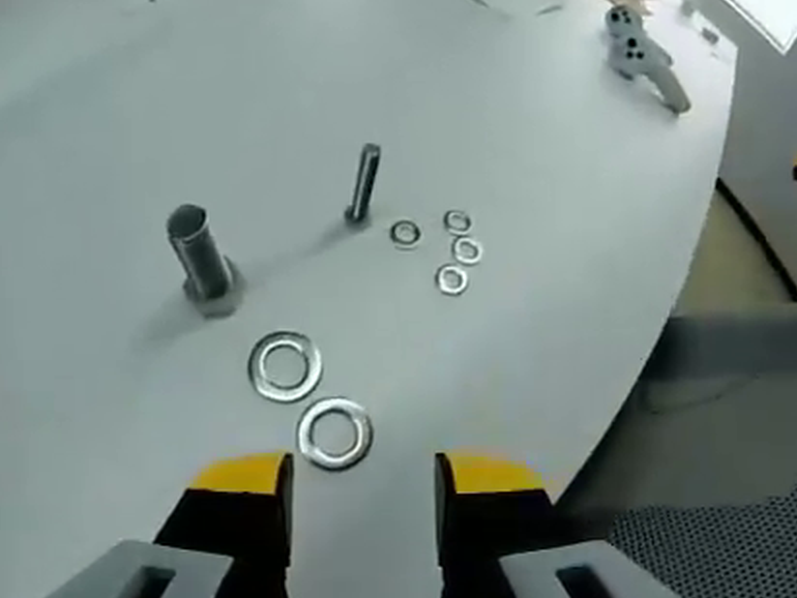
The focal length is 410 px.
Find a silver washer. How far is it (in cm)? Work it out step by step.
Pixel: (335, 461)
Opposite edges: (296, 433), (372, 433)
Apparent size = 372 - 296 = 76 px
Physical size ~ 3.6 cm
Depth = focal length * physical size / apparent size = 410 * 3.6 / 76 = 19.4 cm
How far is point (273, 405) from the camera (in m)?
0.187
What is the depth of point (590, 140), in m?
0.318
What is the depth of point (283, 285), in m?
0.216
